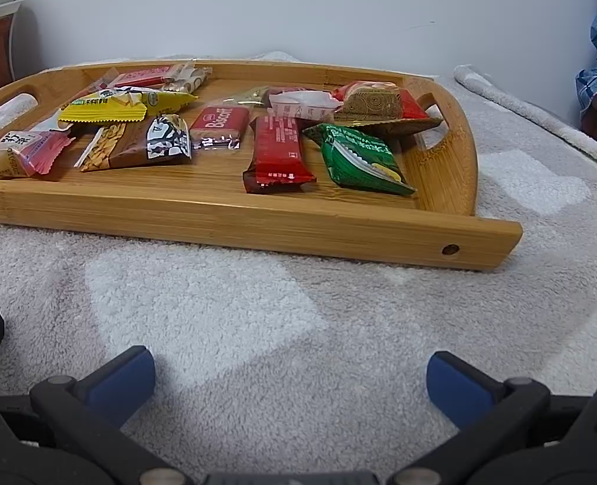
> which one closer to camera, the yellow packet at pixel [110, 106] or the pink packet at pixel [17, 151]?
pink packet
> Work out which of the spot at pixel [300, 330] and the red bar at pixel [278, 157] is closer to the camera.
spot at pixel [300, 330]
> For this photo, is the brown peanut bar at pixel [139, 145] or the bamboo tray at pixel [203, 226] closer to the camera?
bamboo tray
> So how much further back is the Biscoff biscuit at pixel [219, 124] than the spot at pixel [360, 181], then? Give it in inches.
2.1
